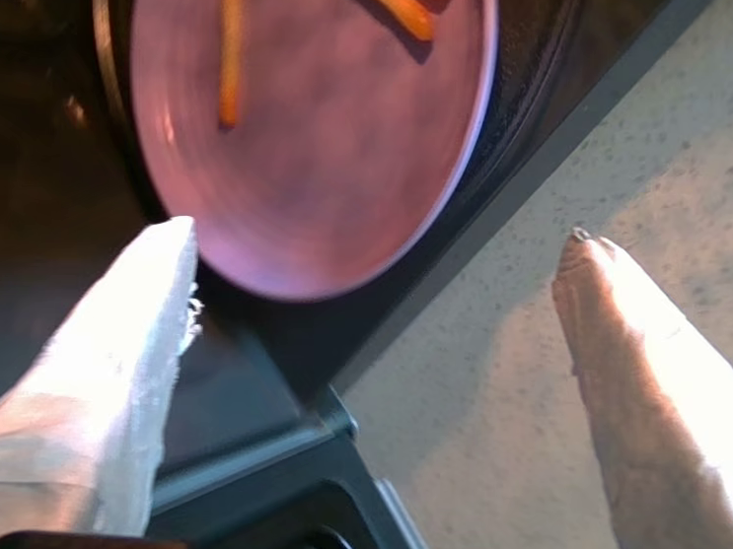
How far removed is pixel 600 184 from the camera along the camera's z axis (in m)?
0.257

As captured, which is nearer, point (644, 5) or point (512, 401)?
point (644, 5)

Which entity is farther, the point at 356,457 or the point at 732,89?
the point at 356,457

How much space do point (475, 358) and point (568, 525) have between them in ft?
0.272

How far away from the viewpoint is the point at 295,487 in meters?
0.323

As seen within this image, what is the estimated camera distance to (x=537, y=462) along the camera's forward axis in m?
0.288

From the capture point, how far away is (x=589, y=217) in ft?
0.859

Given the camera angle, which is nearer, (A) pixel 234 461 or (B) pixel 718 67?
(B) pixel 718 67

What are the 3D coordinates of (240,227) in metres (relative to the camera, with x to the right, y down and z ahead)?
(-0.060, -0.022, 0.296)

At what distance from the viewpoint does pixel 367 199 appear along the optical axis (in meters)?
0.261

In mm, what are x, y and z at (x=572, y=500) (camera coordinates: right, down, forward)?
(89, 98, 282)

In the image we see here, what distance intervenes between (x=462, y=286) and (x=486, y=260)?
1.8 centimetres

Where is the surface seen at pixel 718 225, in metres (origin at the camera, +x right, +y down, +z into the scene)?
(0.124, -0.017, 0.234)

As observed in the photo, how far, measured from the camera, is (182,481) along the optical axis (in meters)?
0.298

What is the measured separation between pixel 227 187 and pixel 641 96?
0.596 feet

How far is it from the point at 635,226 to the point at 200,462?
0.732ft

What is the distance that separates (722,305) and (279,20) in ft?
0.684

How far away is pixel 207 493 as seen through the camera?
0.982 feet

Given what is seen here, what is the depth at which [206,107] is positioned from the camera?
30.7 centimetres

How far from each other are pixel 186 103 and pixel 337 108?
0.300 ft

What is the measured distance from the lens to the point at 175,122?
1.030 feet
